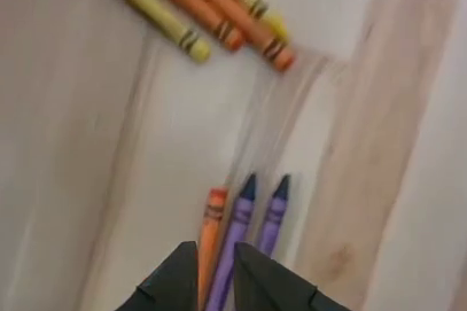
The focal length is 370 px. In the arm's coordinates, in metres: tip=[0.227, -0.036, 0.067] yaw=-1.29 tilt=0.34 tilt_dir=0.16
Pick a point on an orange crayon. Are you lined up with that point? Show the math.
Orange crayon: pixel (205, 10)
Where the gripper would land: (196, 230)
Gap right in the picture ≈ 0.003 m
Gap up in the picture ≈ 0.103 m
Picture right, in the arm's axes = (cos(yaw), sin(yaw)) = (cos(-1.29), sin(-1.29)) = (0.277, -0.961)
Picture up, in the arm's axes = (-sin(yaw), cos(yaw)) = (0.961, 0.277)
Move = gap right · picture right + gap up · picture up = 0.003 · (0.277, -0.961) + 0.103 · (0.961, 0.277) = (0.100, 0.026) m
Goal = tip + move = (0.227, -0.036) + (0.100, 0.026) = (0.327, -0.010) m
Length of the move = √(0.100² + 0.026²) = 0.103 m
Lined up (within 0.02 m)? 0.103 ≥ 0.02, so no
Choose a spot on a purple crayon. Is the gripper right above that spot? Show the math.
Purple crayon: pixel (246, 197)
Where the gripper would land: (196, 230)
Gap right in the picture ≈ 0.022 m
Gap up in the picture ≈ 0.016 m
Picture right, in the arm's axes = (cos(yaw), sin(yaw)) = (cos(-1.29), sin(-1.29)) = (0.277, -0.961)
Picture up, in the arm's axes = (-sin(yaw), cos(yaw)) = (0.961, 0.277)
Move = gap right · picture right + gap up · picture up = 0.022 · (0.277, -0.961) + 0.016 · (0.961, 0.277) = (0.021, -0.017) m
Goal = tip + move = (0.227, -0.036) + (0.021, -0.017) = (0.248, -0.053) m
Length of the move = √(0.021² + (-0.017)²) = 0.027 m
Lined up (within 0.02 m)? 0.027 ≥ 0.02, so no
